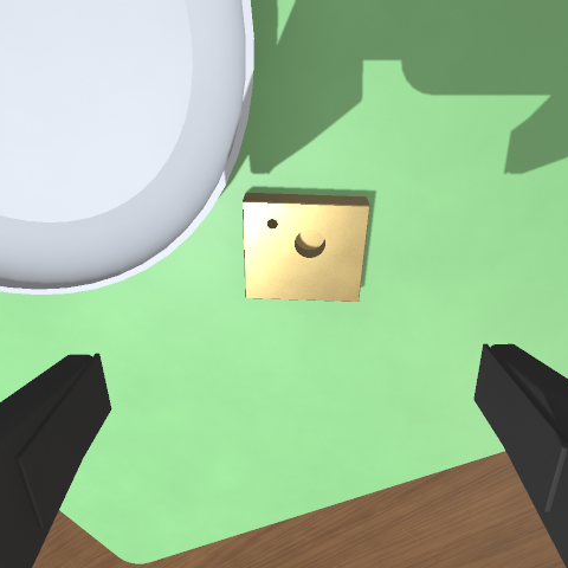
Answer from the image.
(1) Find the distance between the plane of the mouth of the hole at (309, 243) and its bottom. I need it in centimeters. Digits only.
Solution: 1.0
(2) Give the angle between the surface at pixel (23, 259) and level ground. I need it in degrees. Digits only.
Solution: 40
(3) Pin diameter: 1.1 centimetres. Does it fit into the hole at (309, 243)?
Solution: yes
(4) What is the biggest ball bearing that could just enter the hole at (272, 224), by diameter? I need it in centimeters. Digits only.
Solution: 0.5
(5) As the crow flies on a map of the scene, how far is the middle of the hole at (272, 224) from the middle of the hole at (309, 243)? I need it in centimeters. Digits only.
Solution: 2.1
